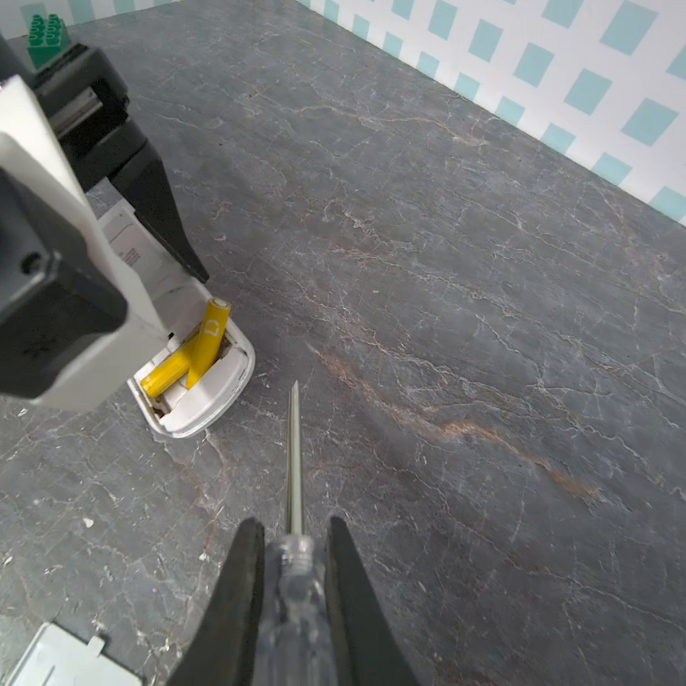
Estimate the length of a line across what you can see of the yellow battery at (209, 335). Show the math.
Real size ≈ 4.0 cm
Opposite edges: (190, 387), (222, 300)
Size in the image = √((222 - 190)² + (387 - 300)²) = 93 px
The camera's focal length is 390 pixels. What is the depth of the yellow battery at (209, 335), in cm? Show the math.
Depth = focal length · real size / size in the image = 390 · 4.0 / 93 = 16.8 cm
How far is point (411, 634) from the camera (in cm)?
17.0
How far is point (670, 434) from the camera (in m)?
0.23
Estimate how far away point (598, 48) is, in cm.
35.6
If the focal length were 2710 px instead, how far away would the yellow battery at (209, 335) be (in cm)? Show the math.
Depth = focal length · real size / size in the image = 2710 · 4.0 / 93 = 116.6 cm
